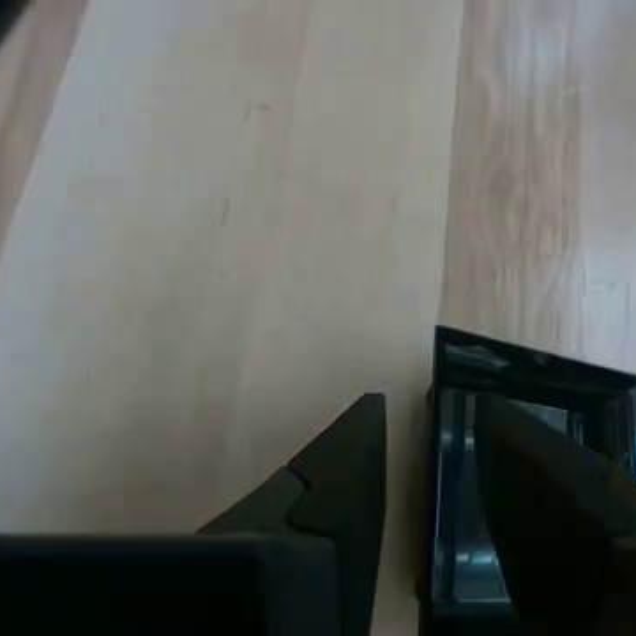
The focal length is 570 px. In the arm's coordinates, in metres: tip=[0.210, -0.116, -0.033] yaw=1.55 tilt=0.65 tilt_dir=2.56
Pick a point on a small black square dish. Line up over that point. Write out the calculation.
Small black square dish: at (587, 398)
Spot straight below the gripper: (425, 424)
Error right in the image ≈ 0.041 m
Error up in the image ≈ 0.005 m
Image right, in the arm's axes = (cos(yaw), sin(yaw)) = (cos(1.55), sin(1.55)) = (0.021, 1.000)
Image up, in the arm's axes = (-sin(yaw), cos(yaw)) = (-1.000, 0.021)
Move = error right · image right + error up · image up = 0.041 · (0.021, 1.000) + 0.005 · (-1.000, 0.021) = (-0.004, 0.041) m
Target = tip + move = (0.210, -0.116) + (-0.004, 0.041) = (0.206, -0.075) m
Length of the move = √((-0.004)² + 0.041²) = 0.041 m
Lined up to begin with (within 0.02 m)? 0.041 ≥ 0.02, so no
